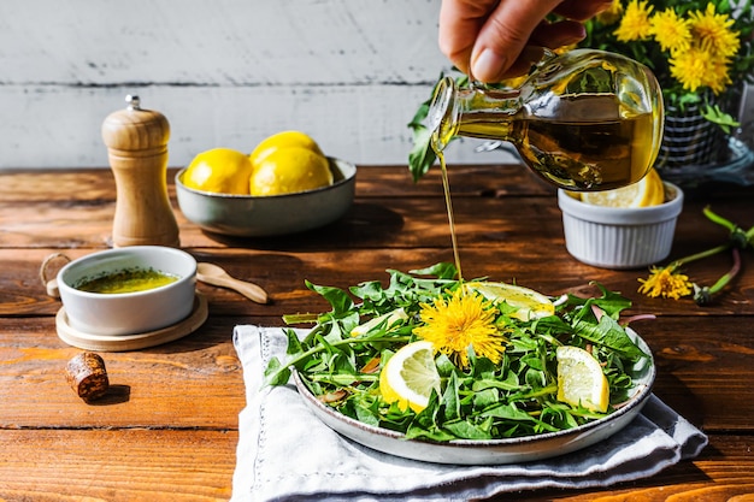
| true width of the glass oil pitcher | 86 mm |
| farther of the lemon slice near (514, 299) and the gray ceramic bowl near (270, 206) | the gray ceramic bowl |
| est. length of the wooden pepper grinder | 120 mm |
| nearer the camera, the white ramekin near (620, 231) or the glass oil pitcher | the glass oil pitcher |
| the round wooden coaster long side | 102 mm |
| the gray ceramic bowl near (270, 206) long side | 143 mm |
